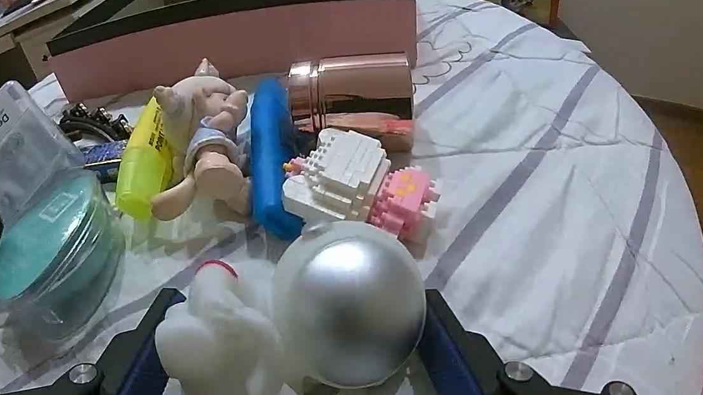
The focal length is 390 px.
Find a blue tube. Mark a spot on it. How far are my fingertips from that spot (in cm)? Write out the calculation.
Where the fingertips would meet: at (300, 304), depth ≈ 12.9 cm
Blue tube: at (271, 156), depth ≈ 15.4 cm
Forward = object depth - fingertip depth = 15.4 - 12.9 = 2.5 cm
Right of the fingertips ≈ -1.2 cm
Down from the fingertips ≈ -5.3 cm
Straight-line distance = √(forward² + right² + down²) = √(2.5² + (-1.2)² + (-5.3)²) = 6.0 cm
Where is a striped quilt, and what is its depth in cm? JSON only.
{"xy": [559, 169], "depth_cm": 14.6}
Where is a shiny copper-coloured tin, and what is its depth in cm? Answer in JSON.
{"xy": [356, 93], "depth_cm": 15.5}
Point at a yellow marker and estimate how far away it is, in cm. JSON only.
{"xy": [147, 162], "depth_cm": 16.4}
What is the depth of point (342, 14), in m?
0.215
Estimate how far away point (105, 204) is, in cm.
14.5
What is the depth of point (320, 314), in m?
0.085
